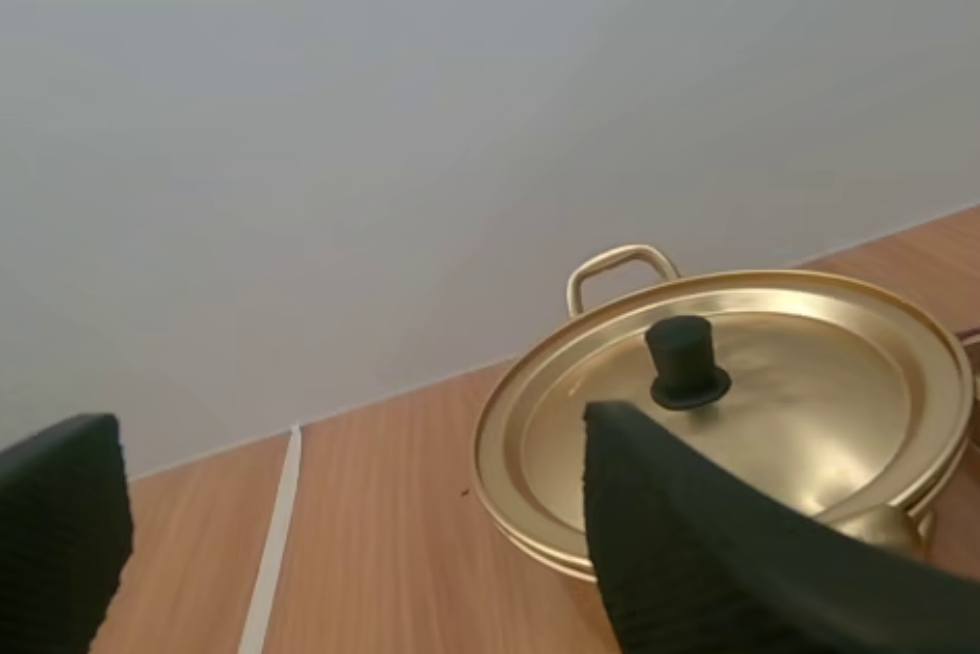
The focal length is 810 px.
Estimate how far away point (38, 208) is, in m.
0.454
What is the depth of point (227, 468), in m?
0.508
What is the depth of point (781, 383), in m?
0.275
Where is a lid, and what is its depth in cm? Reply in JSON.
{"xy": [810, 395], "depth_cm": 26.7}
